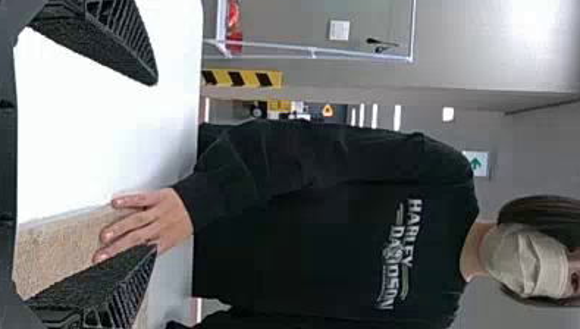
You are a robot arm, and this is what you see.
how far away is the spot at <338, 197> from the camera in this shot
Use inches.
That's 24.3 in.
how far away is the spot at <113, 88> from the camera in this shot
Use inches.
That's 14.1 in.
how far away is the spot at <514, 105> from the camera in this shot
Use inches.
That's 94.3 in.
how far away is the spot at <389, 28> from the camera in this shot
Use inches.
That's 80.1 in.
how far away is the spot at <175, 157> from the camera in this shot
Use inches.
That's 21.0 in.
